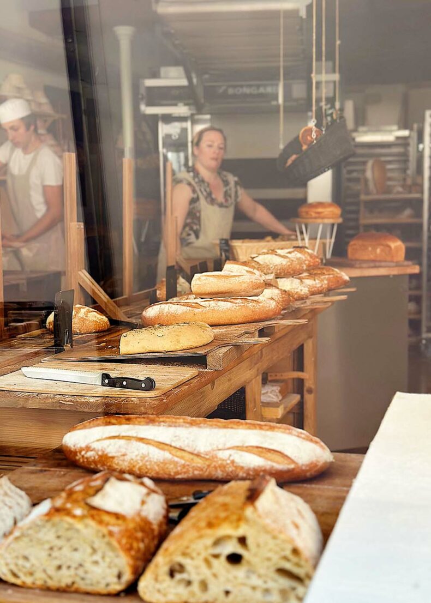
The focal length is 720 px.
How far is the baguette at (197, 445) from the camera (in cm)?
95.8
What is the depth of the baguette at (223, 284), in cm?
240.8
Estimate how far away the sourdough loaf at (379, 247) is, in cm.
435.5
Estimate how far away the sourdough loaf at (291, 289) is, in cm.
282.2
